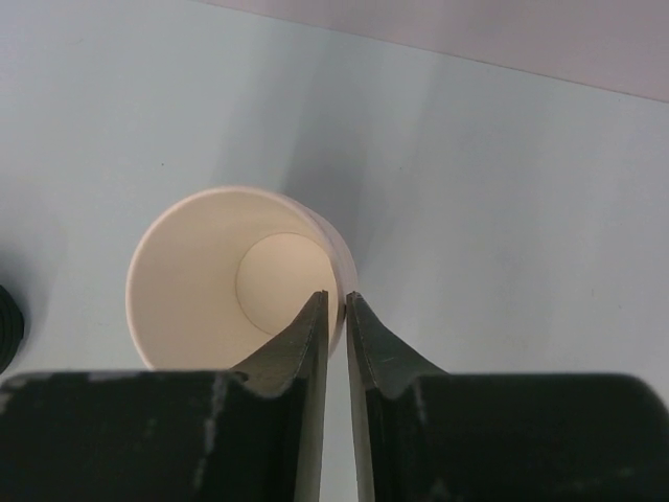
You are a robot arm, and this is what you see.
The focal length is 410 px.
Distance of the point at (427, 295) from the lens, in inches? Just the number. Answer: 11.4
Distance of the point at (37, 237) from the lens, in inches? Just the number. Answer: 12.9
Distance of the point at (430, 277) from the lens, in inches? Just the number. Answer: 11.4
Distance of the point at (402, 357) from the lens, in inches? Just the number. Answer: 3.5
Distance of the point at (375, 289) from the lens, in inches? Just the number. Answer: 11.6
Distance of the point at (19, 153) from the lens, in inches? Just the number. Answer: 13.1
